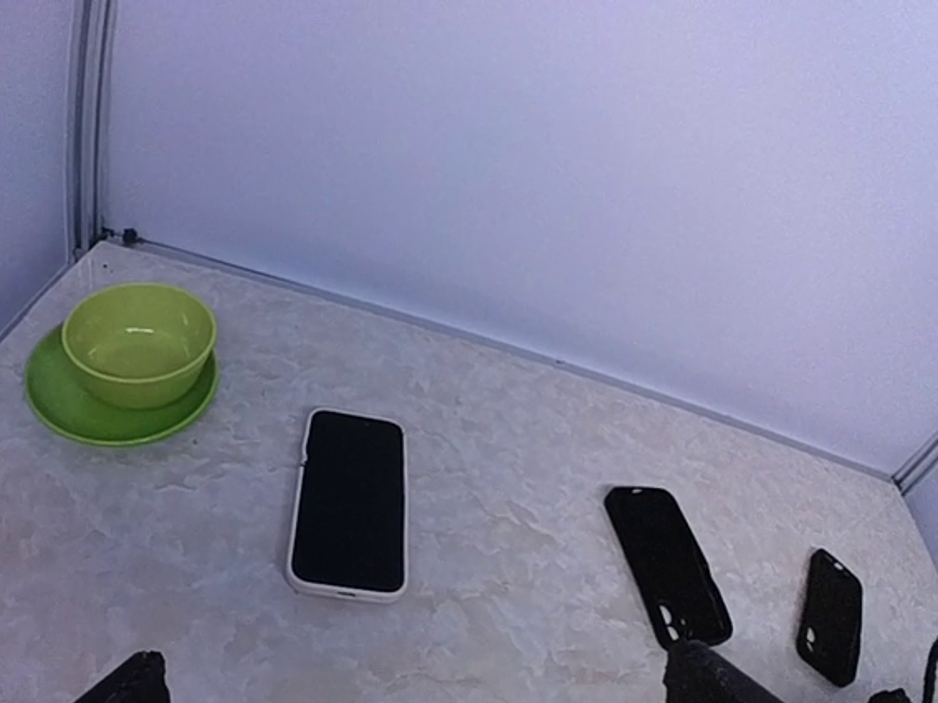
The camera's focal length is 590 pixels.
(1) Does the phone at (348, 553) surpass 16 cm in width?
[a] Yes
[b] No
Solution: [b]
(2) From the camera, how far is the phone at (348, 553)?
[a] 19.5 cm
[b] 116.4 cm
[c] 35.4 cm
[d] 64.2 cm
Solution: [c]
